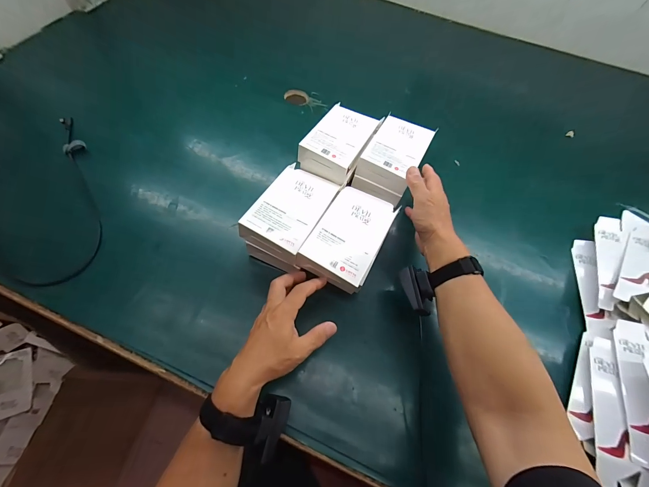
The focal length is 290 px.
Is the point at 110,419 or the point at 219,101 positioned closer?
the point at 219,101

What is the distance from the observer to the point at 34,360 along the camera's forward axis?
2.849ft

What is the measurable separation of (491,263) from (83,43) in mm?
1118

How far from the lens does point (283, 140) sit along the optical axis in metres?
0.619

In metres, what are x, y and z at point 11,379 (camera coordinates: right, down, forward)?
(-0.889, 0.386, 0.819)

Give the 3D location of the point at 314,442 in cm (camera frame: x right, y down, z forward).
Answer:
(-1.2, 25.5, 36.9)

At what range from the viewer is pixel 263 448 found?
337 mm

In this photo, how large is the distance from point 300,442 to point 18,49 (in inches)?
41.24

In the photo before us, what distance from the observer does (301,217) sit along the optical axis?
428 millimetres

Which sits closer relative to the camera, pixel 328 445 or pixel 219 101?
pixel 328 445

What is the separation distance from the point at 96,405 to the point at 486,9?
5.250 ft

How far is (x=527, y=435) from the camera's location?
0.258 m

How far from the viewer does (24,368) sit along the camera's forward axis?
0.838 m

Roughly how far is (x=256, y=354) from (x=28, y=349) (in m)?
0.997

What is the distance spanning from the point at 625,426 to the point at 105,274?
2.469 feet

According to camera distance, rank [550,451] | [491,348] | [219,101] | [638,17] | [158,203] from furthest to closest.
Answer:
[638,17] → [219,101] → [158,203] → [491,348] → [550,451]

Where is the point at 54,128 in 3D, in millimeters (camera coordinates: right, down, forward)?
(-625, -266, 666)

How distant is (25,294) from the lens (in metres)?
0.421

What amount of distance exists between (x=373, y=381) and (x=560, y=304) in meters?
0.341

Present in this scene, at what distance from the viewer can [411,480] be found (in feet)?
1.171

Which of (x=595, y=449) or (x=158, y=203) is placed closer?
(x=595, y=449)

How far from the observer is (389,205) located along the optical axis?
49.5 centimetres

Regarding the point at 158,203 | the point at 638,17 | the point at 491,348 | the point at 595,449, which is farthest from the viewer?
the point at 638,17
